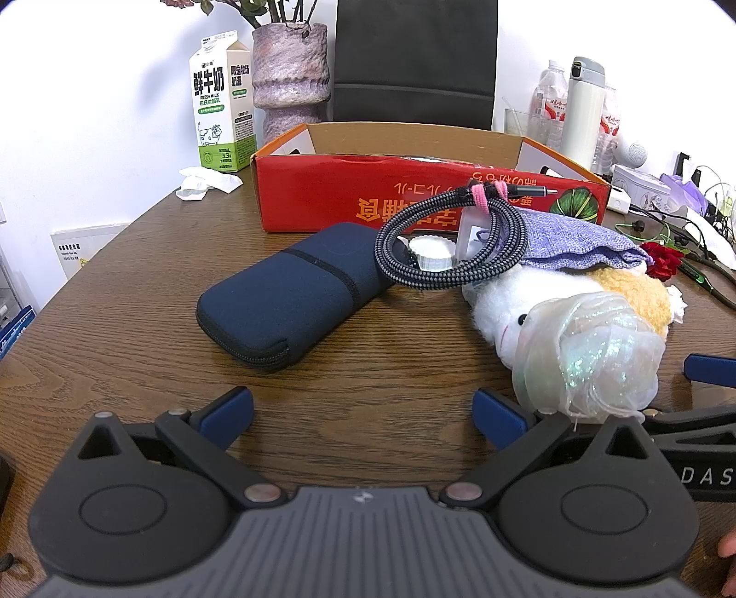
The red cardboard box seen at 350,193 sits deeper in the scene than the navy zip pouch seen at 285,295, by 9.9 cm.
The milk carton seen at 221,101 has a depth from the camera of 41.3 cm.
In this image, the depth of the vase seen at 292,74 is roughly 43.5 cm.
